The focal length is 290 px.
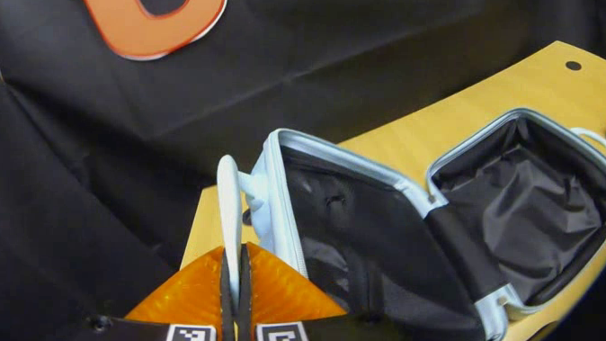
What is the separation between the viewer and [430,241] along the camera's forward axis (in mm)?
310

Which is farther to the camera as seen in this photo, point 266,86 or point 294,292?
point 266,86

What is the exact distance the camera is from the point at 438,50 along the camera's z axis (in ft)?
1.64

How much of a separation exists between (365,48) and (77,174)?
2.244 ft

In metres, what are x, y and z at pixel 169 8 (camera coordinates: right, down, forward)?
(-0.227, -0.324, 0.392)

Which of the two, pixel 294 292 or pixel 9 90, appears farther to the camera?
pixel 9 90

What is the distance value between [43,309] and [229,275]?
2.347ft

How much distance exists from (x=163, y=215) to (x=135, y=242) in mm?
111

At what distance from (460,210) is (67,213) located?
0.74m

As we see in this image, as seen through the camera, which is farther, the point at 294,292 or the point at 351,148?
the point at 351,148

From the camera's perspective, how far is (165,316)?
7.8 cm

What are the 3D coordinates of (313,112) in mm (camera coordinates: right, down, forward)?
(22, -126, 553)

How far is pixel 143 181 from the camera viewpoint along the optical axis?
23.75 inches

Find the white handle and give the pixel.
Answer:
(228, 205)

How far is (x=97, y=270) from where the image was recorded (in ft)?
1.74

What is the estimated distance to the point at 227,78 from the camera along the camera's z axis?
1.593ft

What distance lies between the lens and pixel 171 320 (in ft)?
0.25

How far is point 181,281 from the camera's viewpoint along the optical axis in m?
0.10
